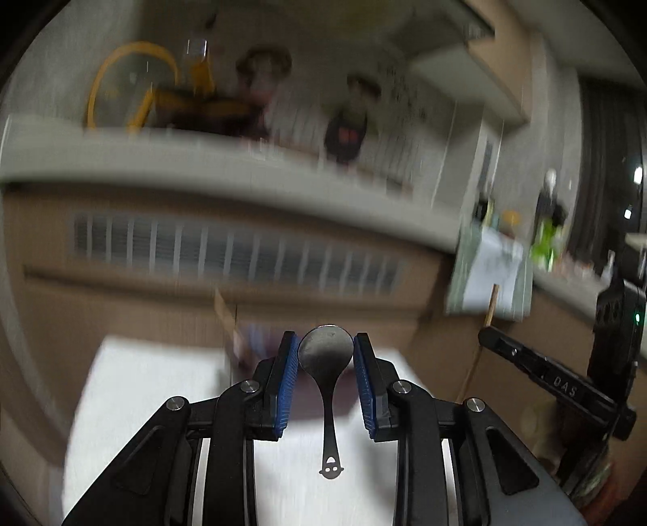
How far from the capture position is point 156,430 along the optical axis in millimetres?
52

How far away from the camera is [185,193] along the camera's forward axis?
279 millimetres

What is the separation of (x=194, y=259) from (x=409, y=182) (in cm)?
100.7

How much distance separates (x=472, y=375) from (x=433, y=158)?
0.99 meters

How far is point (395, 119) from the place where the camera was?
0.89m

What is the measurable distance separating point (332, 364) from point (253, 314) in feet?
0.98

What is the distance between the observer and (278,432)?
0.07 metres

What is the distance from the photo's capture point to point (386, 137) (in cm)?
91.6

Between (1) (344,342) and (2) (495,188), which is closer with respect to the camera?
(1) (344,342)

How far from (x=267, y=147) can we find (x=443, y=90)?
931mm

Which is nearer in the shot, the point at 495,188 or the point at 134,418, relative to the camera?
the point at 134,418

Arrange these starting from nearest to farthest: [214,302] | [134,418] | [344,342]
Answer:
1. [344,342]
2. [134,418]
3. [214,302]

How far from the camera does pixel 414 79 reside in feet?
2.71

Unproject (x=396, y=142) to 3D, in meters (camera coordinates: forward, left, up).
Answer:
(0.942, -0.315, 0.568)

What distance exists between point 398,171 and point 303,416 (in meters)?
1.02

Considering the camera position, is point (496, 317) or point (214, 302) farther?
point (496, 317)

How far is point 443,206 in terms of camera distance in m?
1.06

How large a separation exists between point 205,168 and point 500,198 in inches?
47.68

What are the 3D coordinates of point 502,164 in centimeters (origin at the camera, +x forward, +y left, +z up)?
(90.6, -87.6, 53.5)

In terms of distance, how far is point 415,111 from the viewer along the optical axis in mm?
901

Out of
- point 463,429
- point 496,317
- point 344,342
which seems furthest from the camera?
point 496,317

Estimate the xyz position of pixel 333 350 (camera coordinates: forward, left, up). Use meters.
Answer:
(0.118, -0.004, -0.037)

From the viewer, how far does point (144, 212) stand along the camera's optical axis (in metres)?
0.26
